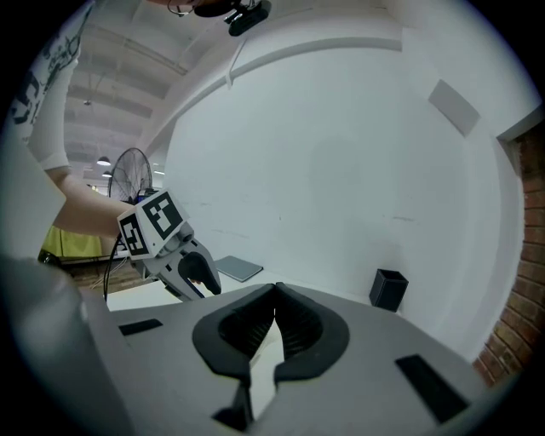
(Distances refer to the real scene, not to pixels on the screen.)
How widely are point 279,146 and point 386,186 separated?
0.49 meters

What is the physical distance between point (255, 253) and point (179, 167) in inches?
44.70

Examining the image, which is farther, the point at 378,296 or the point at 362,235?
the point at 362,235

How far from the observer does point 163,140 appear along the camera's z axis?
1.67 m

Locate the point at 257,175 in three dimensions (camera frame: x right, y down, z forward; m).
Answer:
(-0.080, -0.208, 0.625)

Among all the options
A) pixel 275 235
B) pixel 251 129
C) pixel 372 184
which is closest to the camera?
pixel 372 184

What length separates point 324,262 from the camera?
0.48 metres

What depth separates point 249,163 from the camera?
0.65 metres

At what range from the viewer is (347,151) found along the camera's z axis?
17.34 inches

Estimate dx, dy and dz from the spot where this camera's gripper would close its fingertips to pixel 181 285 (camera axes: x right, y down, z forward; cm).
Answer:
(-13.2, 5.1, 5.1)

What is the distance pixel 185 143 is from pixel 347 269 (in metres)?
1.59

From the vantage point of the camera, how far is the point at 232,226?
2.307 feet

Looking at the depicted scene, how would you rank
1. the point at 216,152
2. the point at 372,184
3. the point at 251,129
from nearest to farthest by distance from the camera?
the point at 372,184 → the point at 251,129 → the point at 216,152

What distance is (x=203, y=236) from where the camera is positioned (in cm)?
83.5

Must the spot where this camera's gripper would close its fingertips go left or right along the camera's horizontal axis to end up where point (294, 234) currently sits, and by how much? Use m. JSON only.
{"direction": "right", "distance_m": 0.095}

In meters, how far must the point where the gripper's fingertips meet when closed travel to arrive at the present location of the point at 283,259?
0.48

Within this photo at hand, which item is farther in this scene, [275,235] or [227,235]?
[227,235]

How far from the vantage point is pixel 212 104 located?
2.799 ft

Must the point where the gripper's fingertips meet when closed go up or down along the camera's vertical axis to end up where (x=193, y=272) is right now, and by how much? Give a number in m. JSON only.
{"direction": "down", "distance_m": 0.056}

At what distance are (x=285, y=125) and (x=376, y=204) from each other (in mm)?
541

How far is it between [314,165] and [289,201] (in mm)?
184

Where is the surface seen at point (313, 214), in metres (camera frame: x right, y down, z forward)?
(0.161, -0.013, 0.504)

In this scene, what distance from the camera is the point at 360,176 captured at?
0.42 metres

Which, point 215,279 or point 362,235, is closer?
point 215,279

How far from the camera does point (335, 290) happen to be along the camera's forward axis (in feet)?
1.49

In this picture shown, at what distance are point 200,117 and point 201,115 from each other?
0.02 metres

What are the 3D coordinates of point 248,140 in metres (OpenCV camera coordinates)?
(-0.143, -0.431, 0.656)
